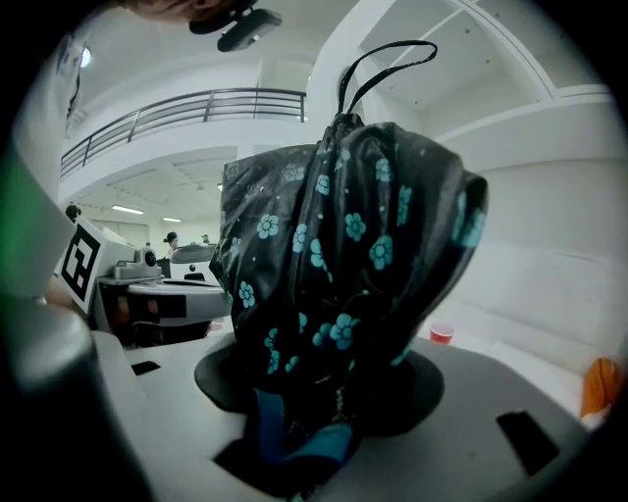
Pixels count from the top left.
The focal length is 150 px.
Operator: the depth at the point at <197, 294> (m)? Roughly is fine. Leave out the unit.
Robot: 0.1
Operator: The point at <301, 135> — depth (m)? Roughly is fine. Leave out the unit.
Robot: 1.9
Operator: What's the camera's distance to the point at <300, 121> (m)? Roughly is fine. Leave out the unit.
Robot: 2.1
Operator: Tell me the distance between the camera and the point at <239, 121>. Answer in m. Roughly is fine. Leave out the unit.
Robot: 1.6
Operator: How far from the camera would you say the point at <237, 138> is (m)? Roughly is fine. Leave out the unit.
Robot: 1.7
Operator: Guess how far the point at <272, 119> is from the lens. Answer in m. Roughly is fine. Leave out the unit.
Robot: 2.0
